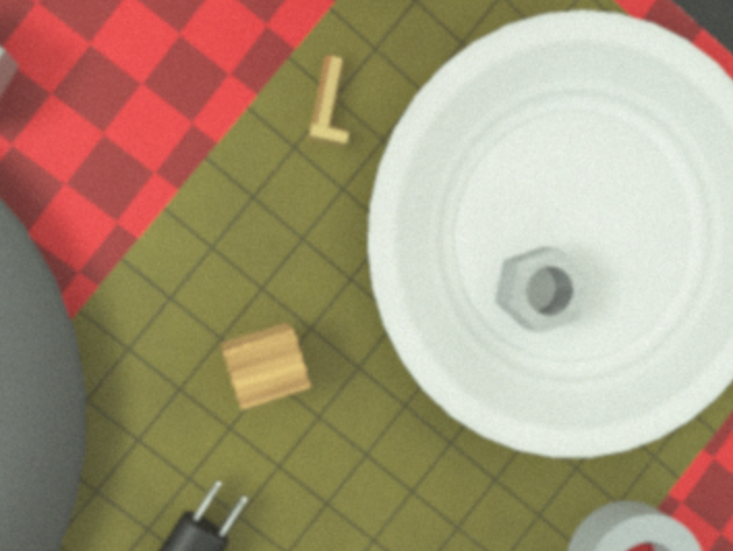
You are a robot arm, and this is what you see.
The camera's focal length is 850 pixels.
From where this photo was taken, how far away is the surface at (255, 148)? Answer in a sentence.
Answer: The distance between the lens and the surface at (255, 148) is 35.4 centimeters.
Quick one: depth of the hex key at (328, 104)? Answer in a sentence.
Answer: The hex key at (328, 104) is at a depth of 35.3 centimeters.
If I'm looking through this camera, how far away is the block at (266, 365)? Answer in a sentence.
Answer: Judging by eye, the block at (266, 365) is 33.7 centimeters from the camera.
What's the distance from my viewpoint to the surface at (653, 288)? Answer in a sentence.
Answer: The z-distance from the camera to the surface at (653, 288) is 39.6 centimeters.
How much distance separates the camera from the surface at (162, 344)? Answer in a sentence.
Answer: Judging by eye, the surface at (162, 344) is 35.0 centimeters from the camera.
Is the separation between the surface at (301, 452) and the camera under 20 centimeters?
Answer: no
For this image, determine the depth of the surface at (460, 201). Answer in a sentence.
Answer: The camera depth at the surface at (460, 201) is 37.3 centimeters.
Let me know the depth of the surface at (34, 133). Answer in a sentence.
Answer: From the lens, the surface at (34, 133) is about 33.4 centimeters away.
